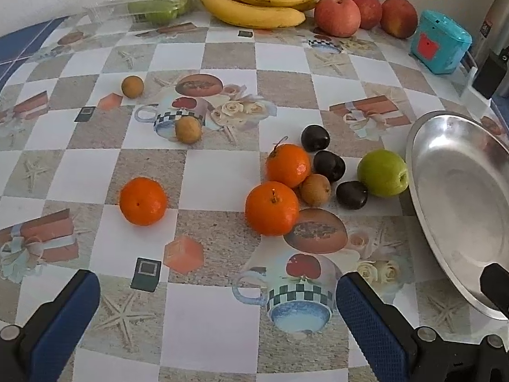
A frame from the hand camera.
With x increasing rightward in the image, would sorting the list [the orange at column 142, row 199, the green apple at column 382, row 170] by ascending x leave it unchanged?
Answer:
yes
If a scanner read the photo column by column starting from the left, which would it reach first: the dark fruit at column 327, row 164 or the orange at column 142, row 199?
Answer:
the orange
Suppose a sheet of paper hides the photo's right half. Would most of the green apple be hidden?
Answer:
yes
